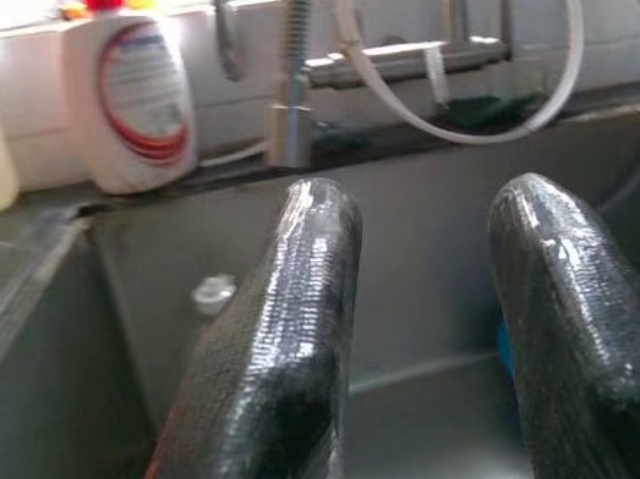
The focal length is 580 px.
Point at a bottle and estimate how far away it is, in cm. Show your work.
Location: (127, 94)
Endpoints: (63, 70), (176, 51)
Size in pixels = √((176 - 63)² + (70 - 51)²) = 115 px
Actual size ≈ 7.8 cm
Depth = focal length · actual size / size in pixels = 580 · 7.8 / 115 = 39.3 cm
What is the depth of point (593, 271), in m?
0.068
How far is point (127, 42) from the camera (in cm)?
41.3
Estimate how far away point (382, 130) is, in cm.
48.6
